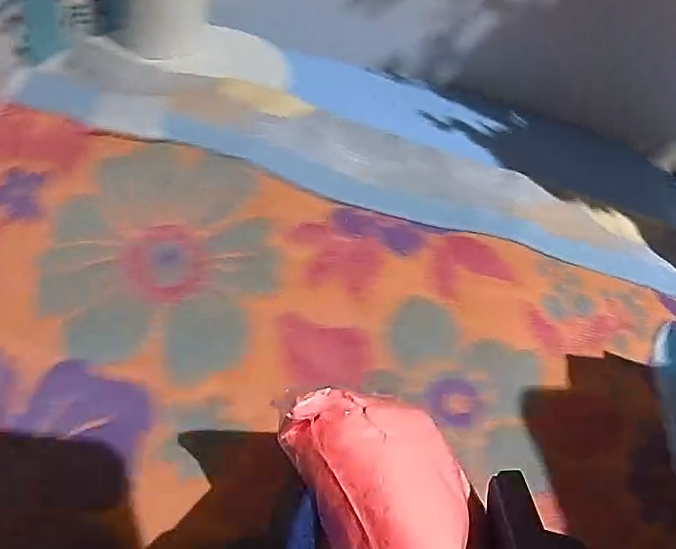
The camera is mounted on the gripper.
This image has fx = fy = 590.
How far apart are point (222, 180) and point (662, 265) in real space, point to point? Around 20.3 cm.
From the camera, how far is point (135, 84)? Around 27.3 cm.
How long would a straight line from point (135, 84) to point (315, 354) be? Around 17.8 cm.
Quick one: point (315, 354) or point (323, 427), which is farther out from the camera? Point (315, 354).
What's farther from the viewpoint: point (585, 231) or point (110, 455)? Point (585, 231).
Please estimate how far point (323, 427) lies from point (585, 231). Around 20.0 cm.
